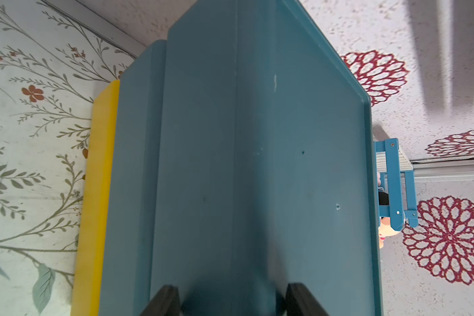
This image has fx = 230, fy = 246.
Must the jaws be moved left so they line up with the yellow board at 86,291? yes
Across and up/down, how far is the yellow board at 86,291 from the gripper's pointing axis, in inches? Go 4.7 inches left and 2.9 inches down.
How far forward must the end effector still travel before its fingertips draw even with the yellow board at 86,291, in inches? It's 2.2 inches.
